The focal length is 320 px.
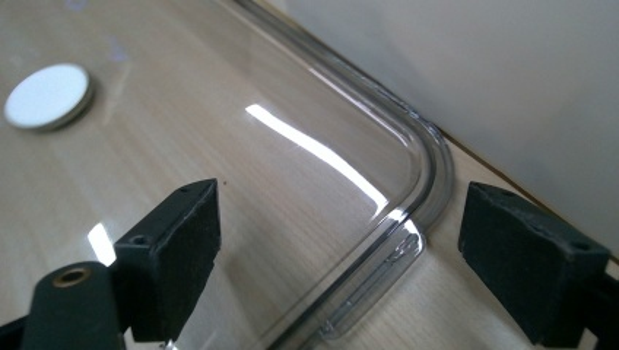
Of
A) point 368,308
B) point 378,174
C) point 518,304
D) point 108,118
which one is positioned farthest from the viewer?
point 108,118

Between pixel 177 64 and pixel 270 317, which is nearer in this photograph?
pixel 270 317

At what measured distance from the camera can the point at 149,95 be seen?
147 mm

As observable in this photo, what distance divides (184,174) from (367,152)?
0.234 feet

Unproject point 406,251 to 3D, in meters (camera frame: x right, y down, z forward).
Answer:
(0.031, 0.025, 0.102)

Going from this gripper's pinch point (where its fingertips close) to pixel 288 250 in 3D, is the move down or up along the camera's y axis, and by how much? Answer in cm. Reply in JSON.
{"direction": "down", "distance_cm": 1.9}

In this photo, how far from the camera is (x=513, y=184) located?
10.6 centimetres

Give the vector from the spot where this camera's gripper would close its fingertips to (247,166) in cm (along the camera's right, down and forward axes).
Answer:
(-3.3, -1.0, 1.0)

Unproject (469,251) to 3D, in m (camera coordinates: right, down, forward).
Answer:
(0.042, 0.020, 0.082)

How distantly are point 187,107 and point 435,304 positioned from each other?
124mm

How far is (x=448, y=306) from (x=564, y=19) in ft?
0.268

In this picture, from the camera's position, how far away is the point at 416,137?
12.0cm

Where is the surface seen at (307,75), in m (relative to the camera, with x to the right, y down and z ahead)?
(-0.001, -0.044, 0.141)

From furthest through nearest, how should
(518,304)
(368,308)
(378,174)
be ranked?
1. (378,174)
2. (368,308)
3. (518,304)

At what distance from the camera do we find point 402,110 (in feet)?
0.410

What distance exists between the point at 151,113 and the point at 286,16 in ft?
0.263

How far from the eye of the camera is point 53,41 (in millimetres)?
177

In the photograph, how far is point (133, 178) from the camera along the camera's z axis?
0.414 feet

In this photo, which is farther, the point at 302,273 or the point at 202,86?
the point at 202,86

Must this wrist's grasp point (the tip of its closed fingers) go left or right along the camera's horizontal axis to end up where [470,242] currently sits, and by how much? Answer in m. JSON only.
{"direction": "right", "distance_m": 0.033}

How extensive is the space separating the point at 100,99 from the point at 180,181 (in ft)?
0.225

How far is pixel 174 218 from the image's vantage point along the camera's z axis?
0.068m

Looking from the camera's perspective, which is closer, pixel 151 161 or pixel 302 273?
pixel 302 273

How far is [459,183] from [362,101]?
1.93 inches

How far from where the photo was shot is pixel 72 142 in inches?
5.49

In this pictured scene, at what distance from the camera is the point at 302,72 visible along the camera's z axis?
0.465 feet

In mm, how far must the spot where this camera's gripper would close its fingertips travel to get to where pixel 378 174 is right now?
18
